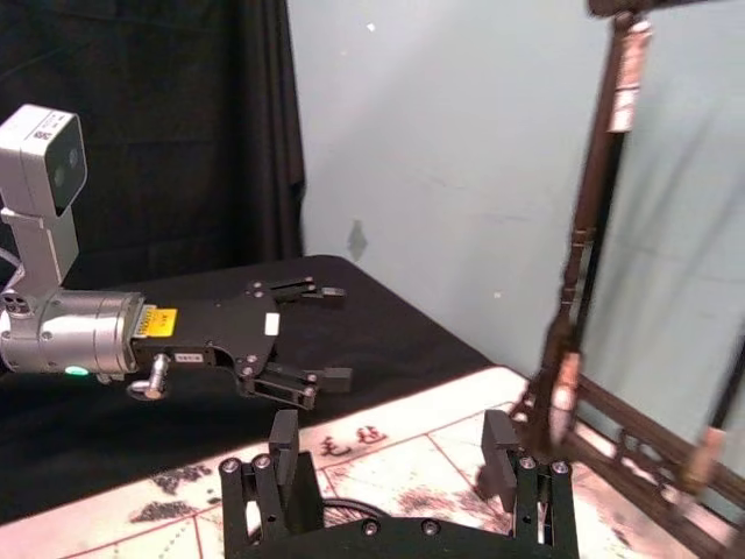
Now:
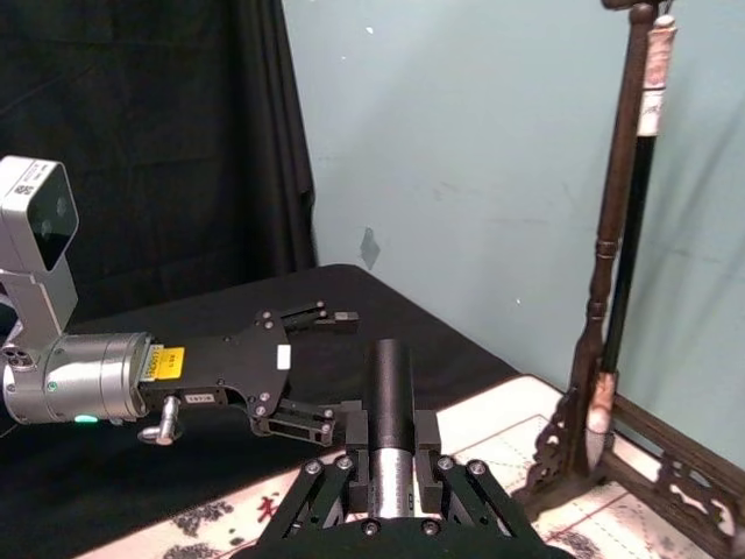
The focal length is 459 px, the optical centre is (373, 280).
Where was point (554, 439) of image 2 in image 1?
[522, 417]
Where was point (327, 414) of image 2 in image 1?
[311, 378]
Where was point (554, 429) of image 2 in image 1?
[522, 406]
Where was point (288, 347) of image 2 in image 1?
[276, 315]
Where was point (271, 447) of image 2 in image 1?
[249, 421]
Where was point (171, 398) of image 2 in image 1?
[161, 356]
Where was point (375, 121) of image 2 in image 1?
[370, 116]
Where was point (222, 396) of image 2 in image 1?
[211, 357]
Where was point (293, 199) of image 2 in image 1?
[285, 190]
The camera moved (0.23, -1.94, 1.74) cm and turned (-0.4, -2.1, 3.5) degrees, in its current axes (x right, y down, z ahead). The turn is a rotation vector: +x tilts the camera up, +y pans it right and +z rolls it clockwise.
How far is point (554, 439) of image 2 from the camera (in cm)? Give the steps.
In image 1: (522, 417)
Lens distortion: small
With the camera's turn undone = (522, 417) rotated by (0.4, 2.1, -3.5) degrees = (549, 405)
Parallax in y = 405 − 439 = -34 px
Pixels from centre = 405 − 280 = 125 px
Depth = (focal length × move down − pixels from centre × move ahead) ÷ parallax = (459 × (-1.94) − 125 × 1.74) ÷ (-34) = (-890.46 − 217.5) ÷ (-34) = -1107.96 ÷ (-34) = 32.6 cm
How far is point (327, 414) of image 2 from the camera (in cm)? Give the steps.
In image 1: (311, 378)
Lens distortion: small
With the camera's turn undone = (311, 378) rotated by (0.4, 2.1, -3.5) degrees = (334, 377)
Parallax in y = 377 − 414 = -37 px
Pixels from centre = 377 − 280 = 97 px
Depth = (focal length × move down − pixels from centre × move ahead) ÷ parallax = (459 × (-1.94) − 97 × 1.74) ÷ (-37) = (-890.46 − 168.78) ÷ (-37) = -1059.24 ÷ (-37) = 28.6 cm
